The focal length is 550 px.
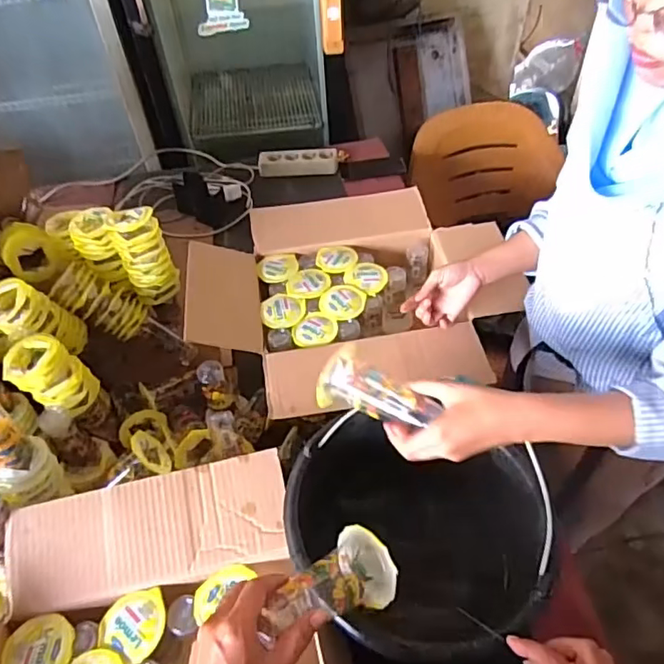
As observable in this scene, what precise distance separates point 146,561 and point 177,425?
29.1 centimetres

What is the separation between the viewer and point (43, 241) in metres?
0.923

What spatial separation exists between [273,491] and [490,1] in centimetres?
201.0

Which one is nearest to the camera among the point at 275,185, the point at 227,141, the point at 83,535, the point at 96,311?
the point at 83,535

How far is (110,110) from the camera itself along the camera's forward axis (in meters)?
1.536

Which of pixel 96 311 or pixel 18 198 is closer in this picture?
pixel 96 311

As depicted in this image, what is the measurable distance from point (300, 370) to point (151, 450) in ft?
0.821

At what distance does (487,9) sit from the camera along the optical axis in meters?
2.000

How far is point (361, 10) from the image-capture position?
1684mm

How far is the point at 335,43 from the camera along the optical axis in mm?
1288

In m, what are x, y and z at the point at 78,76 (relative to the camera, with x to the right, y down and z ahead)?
(-0.669, -0.672, 1.454)

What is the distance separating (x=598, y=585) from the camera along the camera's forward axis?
1403 mm

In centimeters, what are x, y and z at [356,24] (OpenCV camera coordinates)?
(7.6, -95.4, 171.3)

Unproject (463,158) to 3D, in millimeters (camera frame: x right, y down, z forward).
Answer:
(374, -492, 1569)

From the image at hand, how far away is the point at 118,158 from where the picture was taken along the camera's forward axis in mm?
1611

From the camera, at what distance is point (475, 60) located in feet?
7.018

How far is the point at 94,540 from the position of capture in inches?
25.30

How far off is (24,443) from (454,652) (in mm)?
540

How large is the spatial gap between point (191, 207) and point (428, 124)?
70.1 centimetres

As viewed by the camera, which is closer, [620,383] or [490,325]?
[620,383]

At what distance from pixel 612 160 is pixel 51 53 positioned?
138.1cm

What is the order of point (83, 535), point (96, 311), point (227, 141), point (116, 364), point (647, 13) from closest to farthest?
point (647, 13) → point (83, 535) → point (96, 311) → point (116, 364) → point (227, 141)

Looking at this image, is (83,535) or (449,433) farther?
(83,535)
